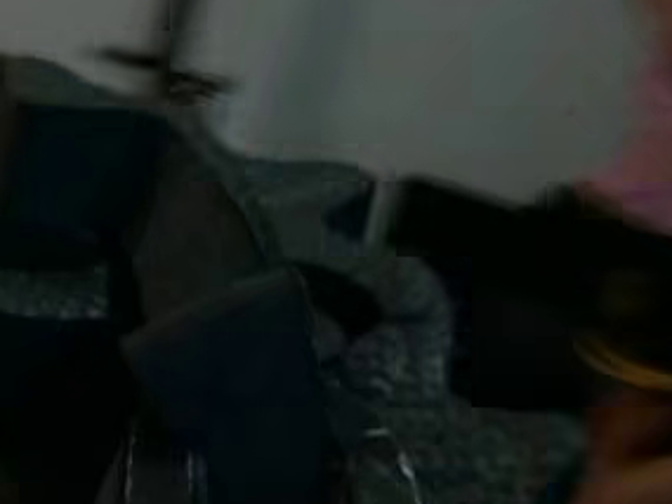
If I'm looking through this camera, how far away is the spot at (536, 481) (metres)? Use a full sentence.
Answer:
The spot at (536, 481) lies at roughly 0.100 metres from the camera.
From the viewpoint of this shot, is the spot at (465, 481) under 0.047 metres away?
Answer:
No
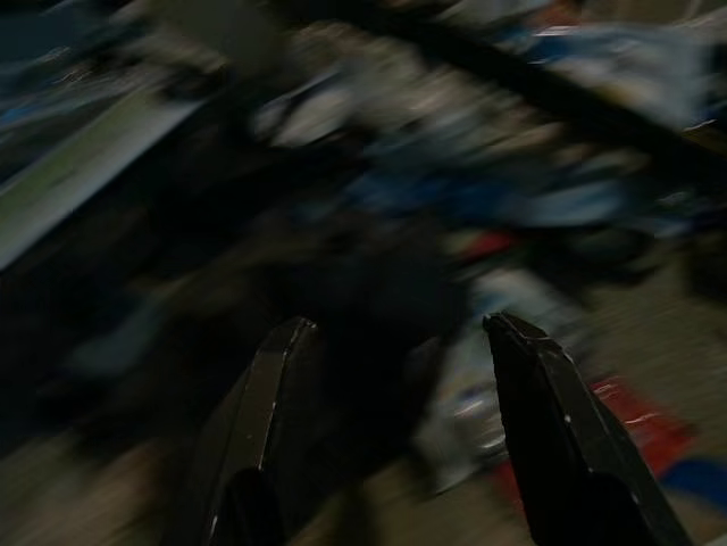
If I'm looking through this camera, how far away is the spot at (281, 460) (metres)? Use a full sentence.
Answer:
The spot at (281, 460) lies at roughly 0.071 metres from the camera.
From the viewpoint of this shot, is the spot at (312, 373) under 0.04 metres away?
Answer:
No
